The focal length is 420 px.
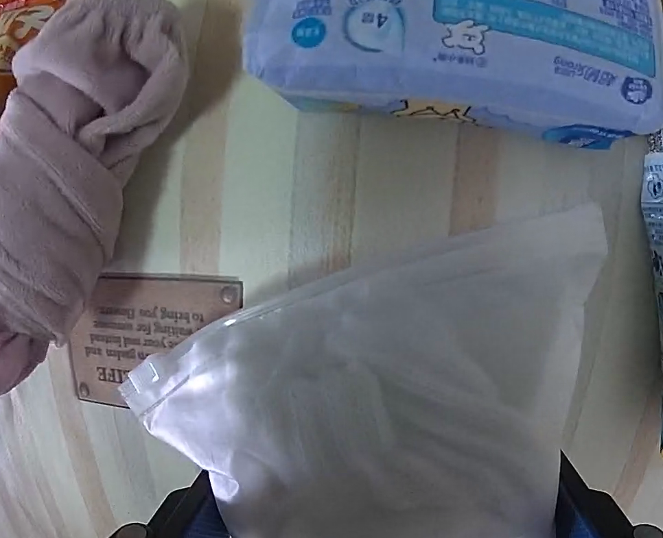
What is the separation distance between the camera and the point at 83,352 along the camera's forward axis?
151 mm

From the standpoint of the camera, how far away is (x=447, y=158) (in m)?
0.126

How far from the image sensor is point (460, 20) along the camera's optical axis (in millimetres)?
77

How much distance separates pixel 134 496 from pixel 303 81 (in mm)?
181

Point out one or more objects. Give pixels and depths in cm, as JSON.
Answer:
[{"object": "rolled pale pink plush cloth", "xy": [69, 158], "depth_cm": 10.7}]

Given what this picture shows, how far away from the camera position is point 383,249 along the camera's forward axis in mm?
132

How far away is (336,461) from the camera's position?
0.086 metres

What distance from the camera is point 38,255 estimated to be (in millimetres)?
108

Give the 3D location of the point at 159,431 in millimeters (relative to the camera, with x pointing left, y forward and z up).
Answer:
(46, 99, -40)

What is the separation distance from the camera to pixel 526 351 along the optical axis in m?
0.084

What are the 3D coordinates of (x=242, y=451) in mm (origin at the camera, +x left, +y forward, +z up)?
(21, 89, -41)

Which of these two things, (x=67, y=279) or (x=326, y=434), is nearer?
(x=326, y=434)

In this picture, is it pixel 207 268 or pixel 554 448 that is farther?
pixel 207 268

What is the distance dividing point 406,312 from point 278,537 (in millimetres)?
62

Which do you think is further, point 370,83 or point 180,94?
point 180,94

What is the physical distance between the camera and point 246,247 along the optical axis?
13.7 centimetres

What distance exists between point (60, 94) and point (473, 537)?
16.4 cm

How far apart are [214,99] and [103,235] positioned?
0.057 m
